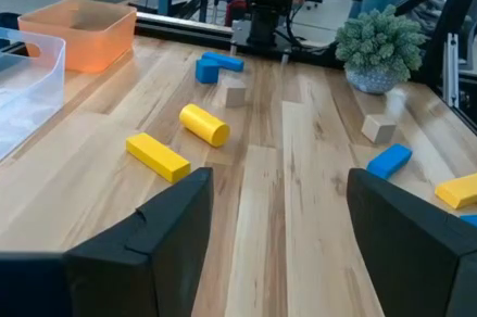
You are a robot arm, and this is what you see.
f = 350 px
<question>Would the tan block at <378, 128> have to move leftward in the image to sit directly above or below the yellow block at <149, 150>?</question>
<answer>yes</answer>
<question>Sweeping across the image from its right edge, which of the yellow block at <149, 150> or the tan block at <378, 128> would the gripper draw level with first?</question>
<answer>the tan block</answer>
